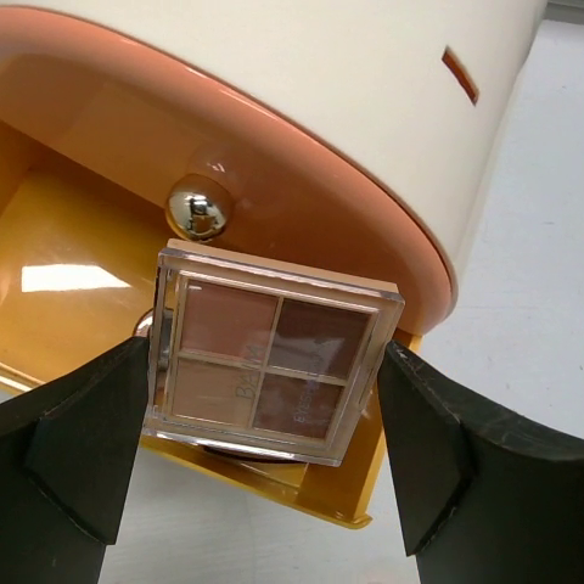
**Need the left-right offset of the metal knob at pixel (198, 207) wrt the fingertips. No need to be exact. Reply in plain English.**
Maybe 2 cm to the left.

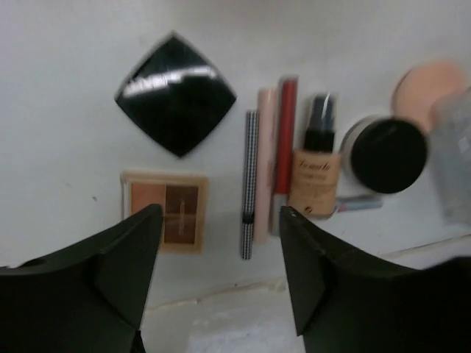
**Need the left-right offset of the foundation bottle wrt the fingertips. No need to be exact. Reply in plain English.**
Maybe 7 cm to the right.

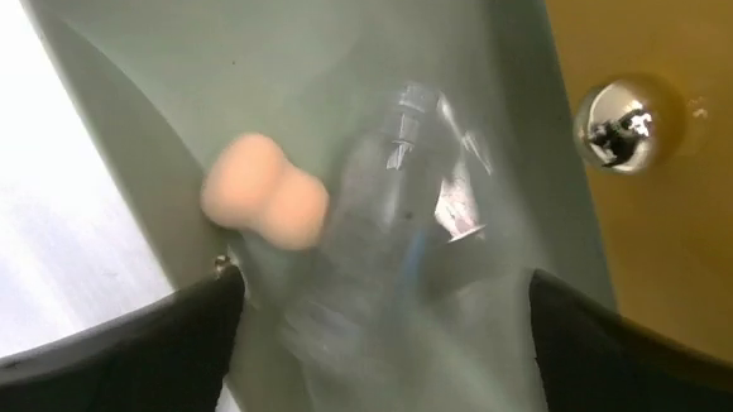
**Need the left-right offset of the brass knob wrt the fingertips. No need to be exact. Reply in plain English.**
Maybe 5 cm to the right.

